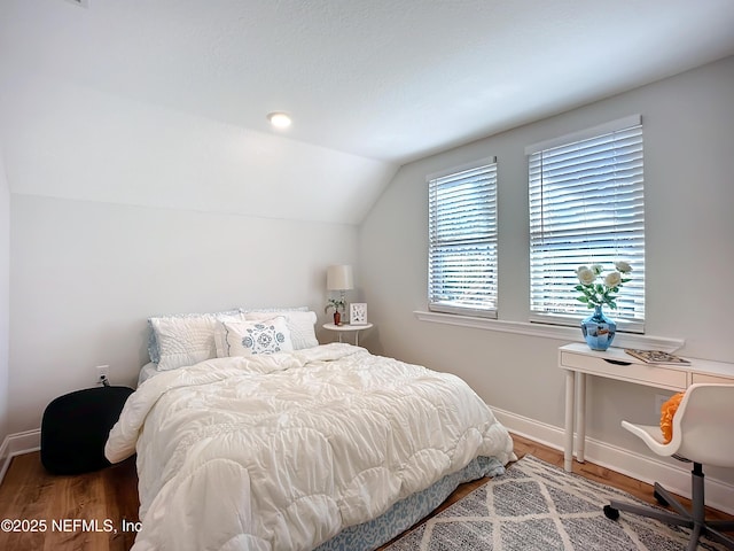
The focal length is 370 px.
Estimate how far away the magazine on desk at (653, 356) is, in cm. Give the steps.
Opposite edges: (624, 349), (690, 363)
True span: about 36.5 cm
Span in pixels = sqrt((690 - 624)^2 + (363 - 349)^2) = 67 px
Distance = focal length * true span / span in pixels = 370 * 36.5 / 67 = 201.6 cm
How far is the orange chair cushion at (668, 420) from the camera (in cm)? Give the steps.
Opposite edges: (678, 392), (664, 443)
True span: about 24.7 cm
Span in pixels = sqrt((678 - 664)^2 + (443 - 392)^2) = 53 px
Distance = focal length * true span / span in pixels = 370 * 24.7 / 53 = 172.4 cm
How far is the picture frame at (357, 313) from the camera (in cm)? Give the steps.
Opposite edges: (358, 302), (358, 325)
True span: about 24.0 cm
Span in pixels = 325 - 302 = 23 px
Distance = focal length * true span / span in pixels = 370 * 24.0 / 23 = 386.1 cm
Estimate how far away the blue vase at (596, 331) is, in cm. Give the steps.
Opposite edges: (583, 319), (608, 348)
True span: about 22.9 cm
Span in pixels = sqrt((608 - 583)^2 + (348 - 319)^2) = 38 px
Distance = focal length * true span / span in pixels = 370 * 22.9 / 38 = 223.0 cm
